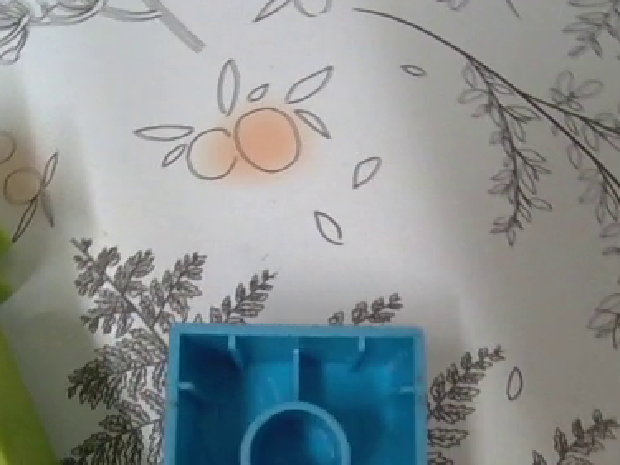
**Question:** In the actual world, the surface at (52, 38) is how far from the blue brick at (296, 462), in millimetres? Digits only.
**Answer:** 90

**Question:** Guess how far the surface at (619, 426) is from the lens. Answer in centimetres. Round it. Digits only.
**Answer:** 10

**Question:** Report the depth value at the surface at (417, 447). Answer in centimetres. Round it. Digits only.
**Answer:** 8

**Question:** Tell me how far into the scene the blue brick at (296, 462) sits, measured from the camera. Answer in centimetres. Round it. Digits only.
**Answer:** 8

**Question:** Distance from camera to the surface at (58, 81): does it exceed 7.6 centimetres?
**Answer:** Yes.

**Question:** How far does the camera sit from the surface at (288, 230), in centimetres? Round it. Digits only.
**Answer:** 11

